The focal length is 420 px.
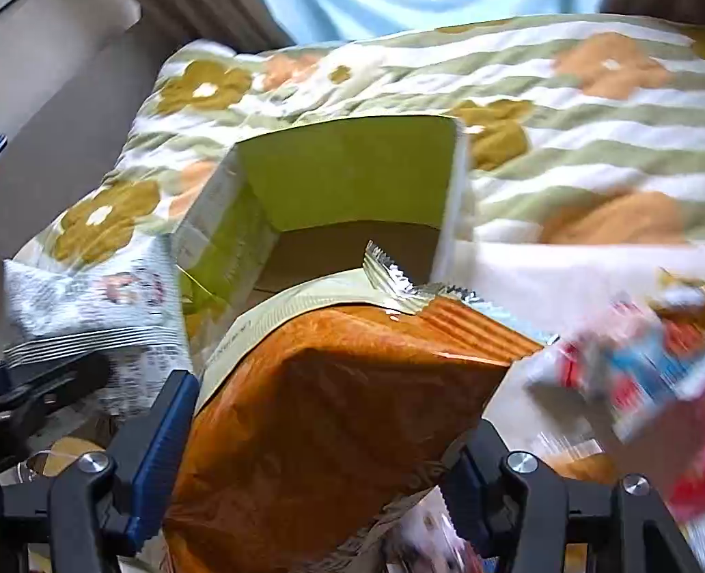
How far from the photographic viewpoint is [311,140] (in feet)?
1.235

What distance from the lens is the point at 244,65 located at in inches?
44.36

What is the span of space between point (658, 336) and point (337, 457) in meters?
0.227

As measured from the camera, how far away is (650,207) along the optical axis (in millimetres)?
497

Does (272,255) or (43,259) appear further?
(43,259)

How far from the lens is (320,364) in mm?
79

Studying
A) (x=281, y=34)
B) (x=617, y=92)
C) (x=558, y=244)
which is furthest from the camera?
(x=281, y=34)

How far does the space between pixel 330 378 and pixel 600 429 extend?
25.8 centimetres

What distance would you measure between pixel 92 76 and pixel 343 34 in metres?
0.868

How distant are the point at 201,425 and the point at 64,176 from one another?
47.80 inches

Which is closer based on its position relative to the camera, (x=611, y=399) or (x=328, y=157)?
(x=611, y=399)

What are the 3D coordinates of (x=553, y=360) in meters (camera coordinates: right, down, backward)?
(0.152, 0.056, -0.287)

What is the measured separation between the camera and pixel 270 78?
1.089 meters

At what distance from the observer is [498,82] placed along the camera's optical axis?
77.2 centimetres

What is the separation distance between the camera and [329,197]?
0.421m

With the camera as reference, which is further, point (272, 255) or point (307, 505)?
point (272, 255)

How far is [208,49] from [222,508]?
1.401 metres

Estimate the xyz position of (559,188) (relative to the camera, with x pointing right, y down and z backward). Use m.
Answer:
(0.311, -0.140, -0.557)

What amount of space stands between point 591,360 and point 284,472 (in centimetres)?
22.7

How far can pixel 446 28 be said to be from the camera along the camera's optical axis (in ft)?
3.047

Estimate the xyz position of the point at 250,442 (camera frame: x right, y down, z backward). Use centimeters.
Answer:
(-2.2, 3.5, -8.7)

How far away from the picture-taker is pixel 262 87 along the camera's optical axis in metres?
1.072

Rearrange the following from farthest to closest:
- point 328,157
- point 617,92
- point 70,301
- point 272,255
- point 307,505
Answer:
point 617,92 > point 272,255 > point 328,157 > point 70,301 > point 307,505
